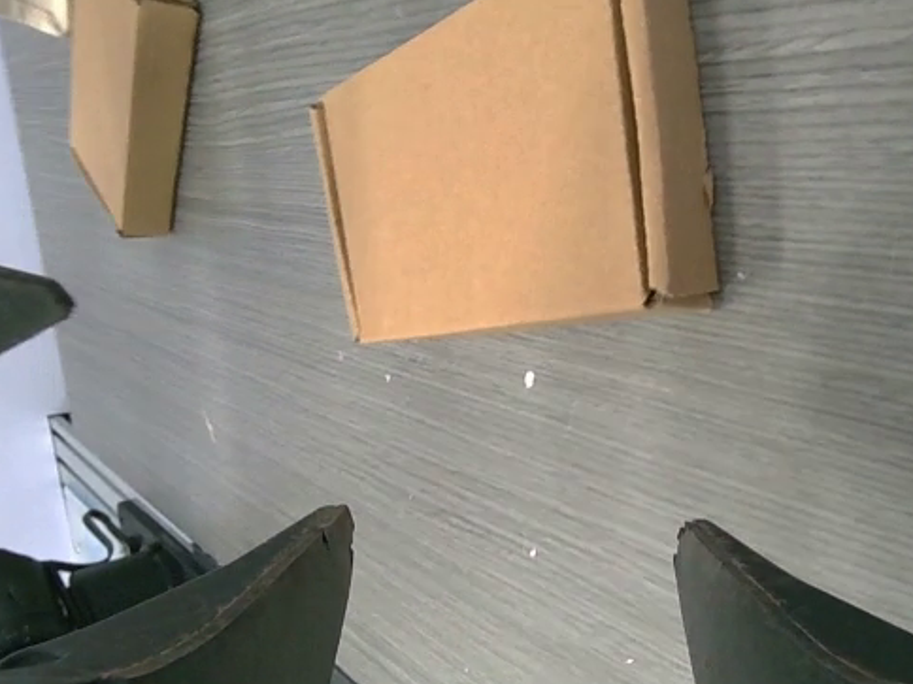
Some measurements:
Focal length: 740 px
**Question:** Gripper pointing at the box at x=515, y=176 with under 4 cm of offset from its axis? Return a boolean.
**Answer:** True

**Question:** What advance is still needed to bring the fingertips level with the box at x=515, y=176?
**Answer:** 9.2 cm

